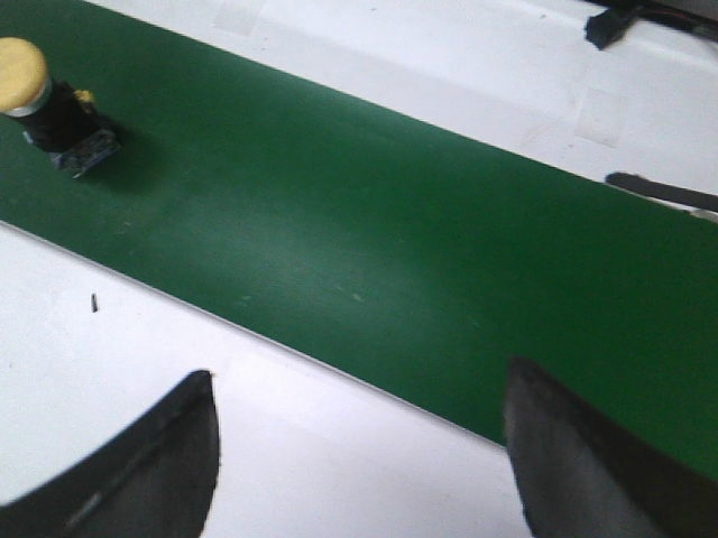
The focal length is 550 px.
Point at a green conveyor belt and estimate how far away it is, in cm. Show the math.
Position in the image: (415, 254)
Edge pixels: (317, 357), (402, 117)
Size in pixels = √((402 − 317)² + (357 − 117)²) = 255 px
Actual size ≈ 14.3 cm
Distance from the camera = focal length × actual size ÷ size in pixels = 550 × 14.3 ÷ 255 = 30.8 cm
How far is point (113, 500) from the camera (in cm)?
7.0
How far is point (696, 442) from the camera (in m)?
0.27
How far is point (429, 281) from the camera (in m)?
0.29
